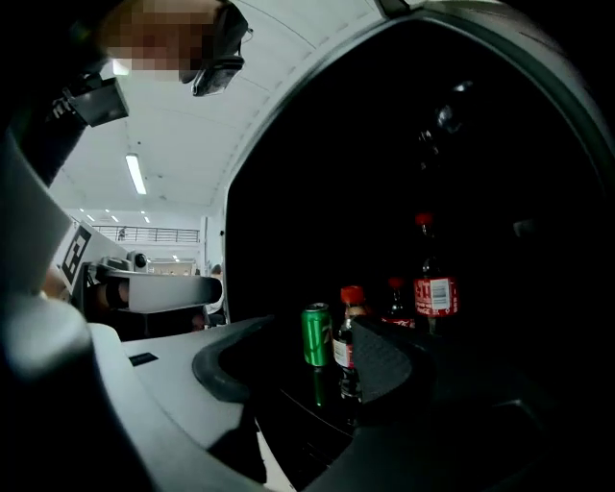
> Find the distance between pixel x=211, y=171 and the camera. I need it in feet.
About 7.6ft.
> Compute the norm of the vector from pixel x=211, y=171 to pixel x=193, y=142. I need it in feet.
About 2.5ft.
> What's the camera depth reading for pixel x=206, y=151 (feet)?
About 6.0ft.
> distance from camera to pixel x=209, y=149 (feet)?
About 5.9ft.
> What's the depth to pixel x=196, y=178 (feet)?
About 7.6ft.
